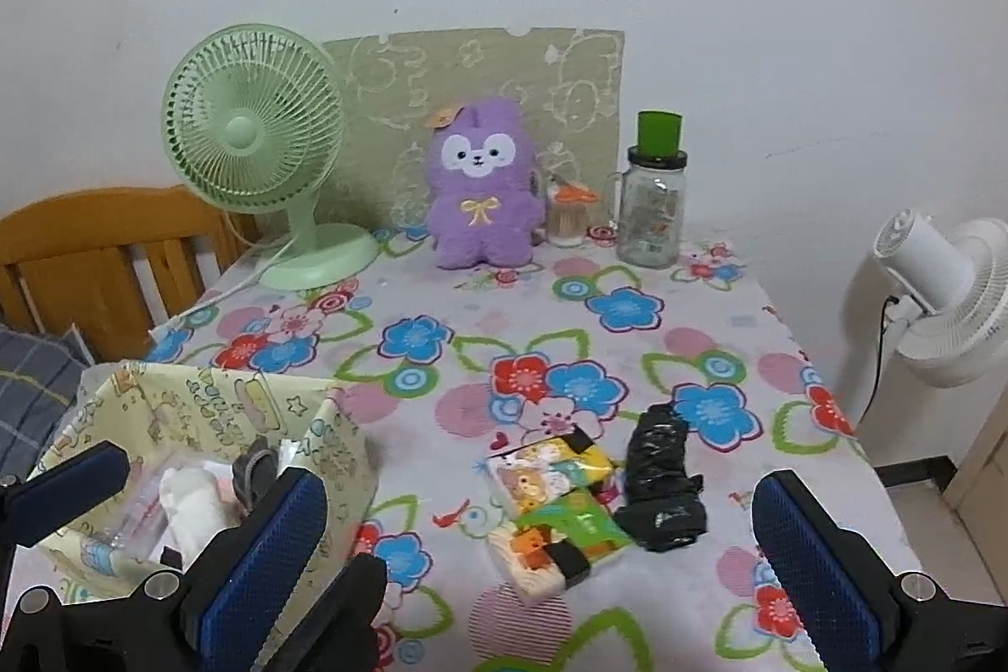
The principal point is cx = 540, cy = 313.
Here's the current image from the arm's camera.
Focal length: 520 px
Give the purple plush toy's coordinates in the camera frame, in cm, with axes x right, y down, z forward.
[-6.4, -13.2, 59.8]
